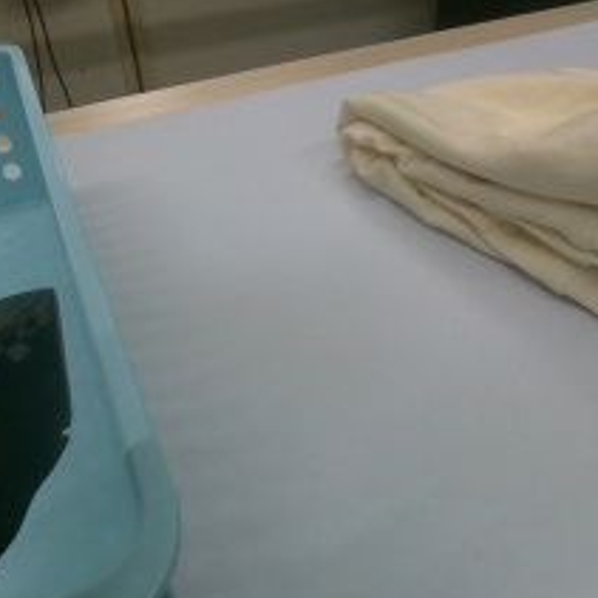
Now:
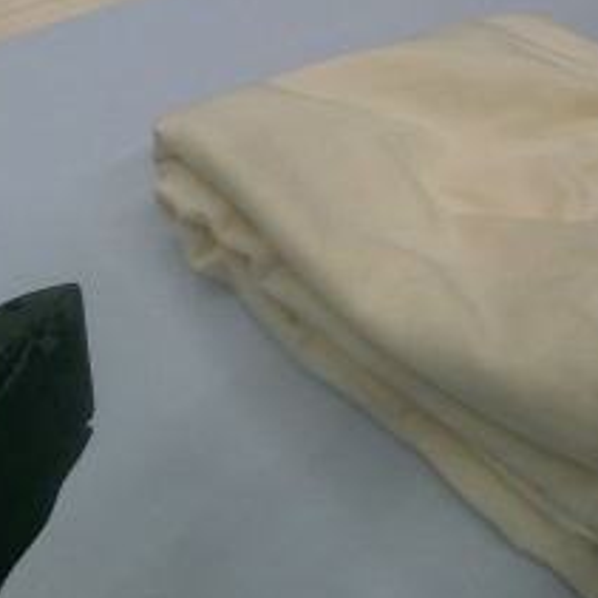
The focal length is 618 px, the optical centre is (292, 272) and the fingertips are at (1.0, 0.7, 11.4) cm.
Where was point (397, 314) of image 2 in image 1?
[478, 147]
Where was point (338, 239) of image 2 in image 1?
[449, 130]
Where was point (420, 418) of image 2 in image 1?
[497, 227]
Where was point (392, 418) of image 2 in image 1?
[481, 237]
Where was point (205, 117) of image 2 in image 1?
[375, 92]
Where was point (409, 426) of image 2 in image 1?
[490, 237]
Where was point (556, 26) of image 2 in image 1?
[587, 66]
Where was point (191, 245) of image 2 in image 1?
[361, 163]
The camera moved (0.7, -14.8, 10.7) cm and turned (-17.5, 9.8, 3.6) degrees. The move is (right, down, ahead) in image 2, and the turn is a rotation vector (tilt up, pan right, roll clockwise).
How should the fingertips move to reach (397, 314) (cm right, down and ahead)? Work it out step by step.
Match in image 1: (478, 147)
Lens distortion: small
Corrected for the turn = (478, 147) rotated by (17.5, -9.8, -3.6) degrees = (367, -70)
Parallax in y = -70 - 314 = -384 px
Pixels from centre = -70 - 272 = -342 px
Depth = (focal length · move down - pixels from centre · move ahead) / parallax = (618 · (-14.8) - (-342) · 10.7) / (-384) = (-9146.4 - (-3659.4)) / (-384) = -5487 / (-384) = 14.3 cm
Right of the camera = (x - centre x) · depth / focal length = (397 - 292) · 14.3 / 618 = 2.4 cm
Down from the camera = (y - centre y) · depth / focal length = (314 - 272) · 14.3 / 618 = 1.0 cm
From the fingertips = (right, down, depth) - fingertips = (2.4, 1.0, 14.3) - (1.0, 0.7, 11.4) = (1.4, 0.3, 2.9) cm
Would closing now pinch that exact spot? no
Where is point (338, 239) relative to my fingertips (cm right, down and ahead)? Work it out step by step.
Match in image 1: (449, 130)
Lens distortion: small
Corrected for the turn = (449, 130) rotated by (17.5, -9.8, -3.6) degrees = (336, -91)
Parallax in y = -91 - 239 = -330 px
Pixels from centre = -91 - 272 = -363 px
Depth = (focal length · move down - pixels from centre · move ahead) / parallax = (618 · (-14.8) - (-363) · 10.7) / (-330) = (-9146.4 - (-3884.1)) / (-330) = -5262.3 / (-330) = 15.9 cm
Right of the camera = (x - centre x) · depth / focal length = (338 - 292) · 15.9 / 618 = 1.2 cm
Down from the camera = (y - centre y) · depth / focal length = (239 - 272) · 15.9 / 618 = -0.8 cm
From the fingertips = (right, down, depth) - fingertips = (1.2, -0.8, 15.9) - (1.0, 0.7, 11.4) = (0.2, -1.5, 4.5) cm
Would closing now pinch that exact spot? no
